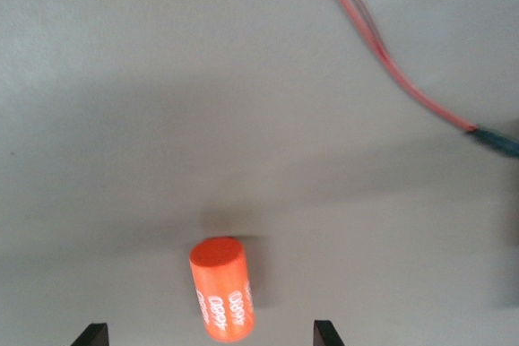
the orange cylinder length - 9 cm
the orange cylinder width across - 5 cm
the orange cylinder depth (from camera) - 28 cm
